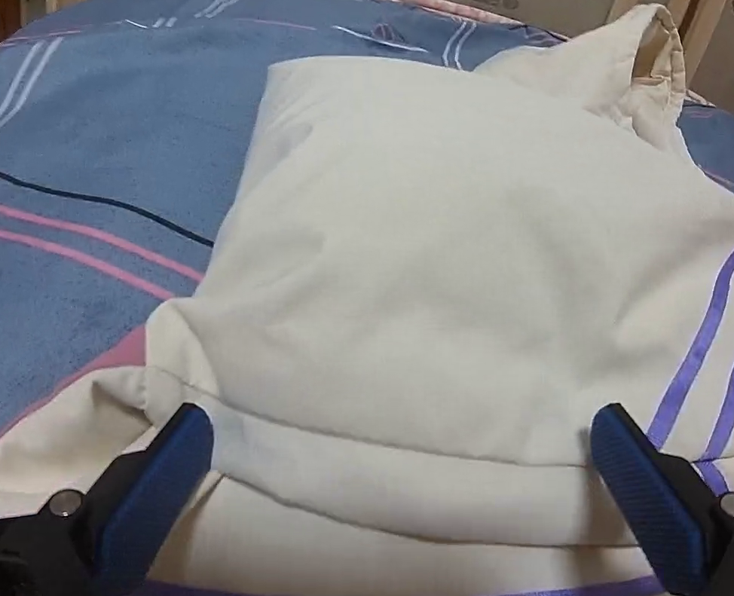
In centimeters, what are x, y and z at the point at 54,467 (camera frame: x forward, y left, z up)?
(9.1, 7.9, -4.3)

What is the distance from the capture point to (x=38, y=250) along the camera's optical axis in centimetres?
14.4

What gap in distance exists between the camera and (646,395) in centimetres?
11.9

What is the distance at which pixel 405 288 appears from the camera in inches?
4.56

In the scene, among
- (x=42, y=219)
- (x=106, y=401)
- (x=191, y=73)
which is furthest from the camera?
(x=191, y=73)

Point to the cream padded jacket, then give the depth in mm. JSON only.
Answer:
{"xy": [443, 279], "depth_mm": 118}

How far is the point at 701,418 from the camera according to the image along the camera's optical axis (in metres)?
0.118

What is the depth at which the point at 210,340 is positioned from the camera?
0.356 feet

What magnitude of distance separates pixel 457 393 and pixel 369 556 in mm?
46

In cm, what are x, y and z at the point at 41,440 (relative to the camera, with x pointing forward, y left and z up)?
(9.1, 8.1, -3.6)

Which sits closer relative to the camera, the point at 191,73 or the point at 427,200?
the point at 427,200

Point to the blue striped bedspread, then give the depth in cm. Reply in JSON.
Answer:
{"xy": [21, 218], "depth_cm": 15.1}

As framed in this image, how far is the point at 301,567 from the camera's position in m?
0.097

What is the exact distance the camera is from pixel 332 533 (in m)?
0.103

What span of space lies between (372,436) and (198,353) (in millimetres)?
46

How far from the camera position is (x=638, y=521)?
80 millimetres

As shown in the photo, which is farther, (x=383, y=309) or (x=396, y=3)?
(x=396, y=3)

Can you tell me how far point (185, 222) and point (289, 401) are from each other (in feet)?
0.327

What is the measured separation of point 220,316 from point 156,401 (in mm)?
26
